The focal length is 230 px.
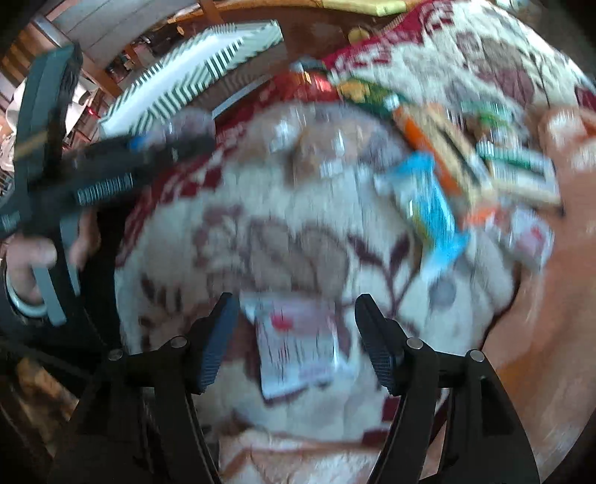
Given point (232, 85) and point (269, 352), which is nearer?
point (269, 352)

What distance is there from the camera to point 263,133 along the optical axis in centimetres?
15.7

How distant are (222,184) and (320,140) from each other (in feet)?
0.319

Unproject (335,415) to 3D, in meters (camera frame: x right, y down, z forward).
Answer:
(0.029, 0.125, 0.131)

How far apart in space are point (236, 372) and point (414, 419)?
14.1 centimetres

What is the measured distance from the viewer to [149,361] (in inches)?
2.42

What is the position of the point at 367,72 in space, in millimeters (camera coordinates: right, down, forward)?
(85, -202, 206)

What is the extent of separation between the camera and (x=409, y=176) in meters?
0.135

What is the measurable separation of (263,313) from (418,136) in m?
0.174

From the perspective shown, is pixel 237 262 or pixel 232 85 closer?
pixel 237 262

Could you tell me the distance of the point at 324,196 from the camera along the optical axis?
0.169 meters

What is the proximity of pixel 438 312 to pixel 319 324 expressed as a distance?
8.7cm

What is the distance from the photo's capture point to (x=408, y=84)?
0.618ft

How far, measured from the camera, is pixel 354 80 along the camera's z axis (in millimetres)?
192

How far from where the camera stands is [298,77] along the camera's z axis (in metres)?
0.163

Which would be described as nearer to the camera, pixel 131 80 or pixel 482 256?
pixel 482 256

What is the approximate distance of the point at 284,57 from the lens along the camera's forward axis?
241 millimetres
